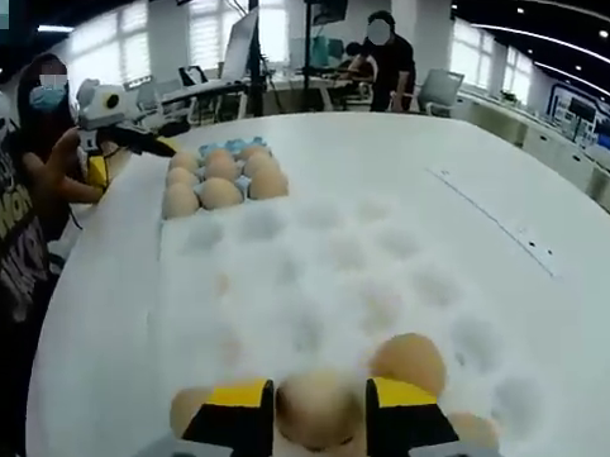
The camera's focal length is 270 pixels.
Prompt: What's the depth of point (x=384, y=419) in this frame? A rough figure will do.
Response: In this image, the depth of point (x=384, y=419) is roughly 7 cm.

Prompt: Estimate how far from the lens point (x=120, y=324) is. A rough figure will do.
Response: Point (x=120, y=324) lies at roughly 18 cm from the camera.

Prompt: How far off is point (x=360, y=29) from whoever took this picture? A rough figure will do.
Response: In this image, the depth of point (x=360, y=29) is roughly 351 cm.

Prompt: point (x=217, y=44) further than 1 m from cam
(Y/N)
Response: Y.

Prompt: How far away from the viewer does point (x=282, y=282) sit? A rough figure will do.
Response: Seen from the camera, point (x=282, y=282) lies at a depth of 20 cm.

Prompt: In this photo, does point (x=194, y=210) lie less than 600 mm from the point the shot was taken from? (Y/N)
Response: Y.

